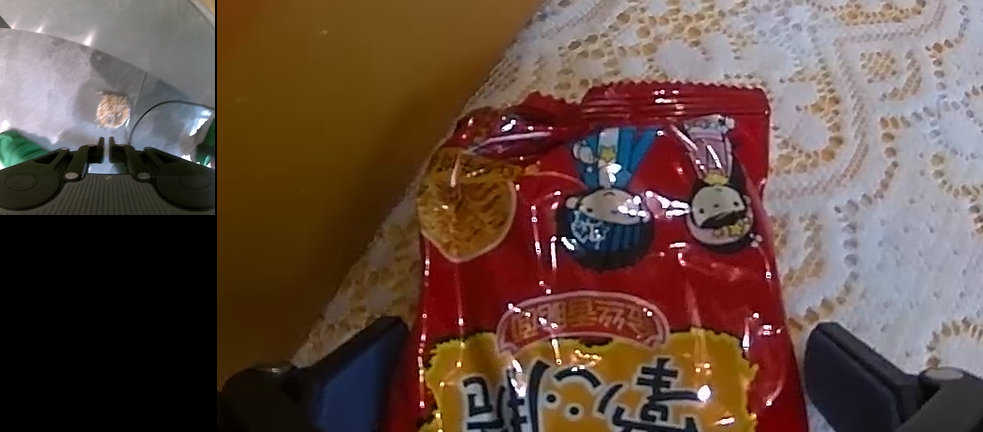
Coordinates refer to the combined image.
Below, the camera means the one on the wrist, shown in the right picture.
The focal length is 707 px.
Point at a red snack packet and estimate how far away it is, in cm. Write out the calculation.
Position in the image: (611, 285)
Opposite edges: (418, 313), (785, 310)
Size in the image = √((785 − 418)² + (313 − 310)²) = 367 px
Actual size ≈ 7.3 cm
Distance from the camera = focal length × actual size / size in the image = 707 × 7.3 / 367 = 14.1 cm
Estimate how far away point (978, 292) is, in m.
0.164
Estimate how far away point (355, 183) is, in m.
0.153
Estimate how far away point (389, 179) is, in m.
0.166
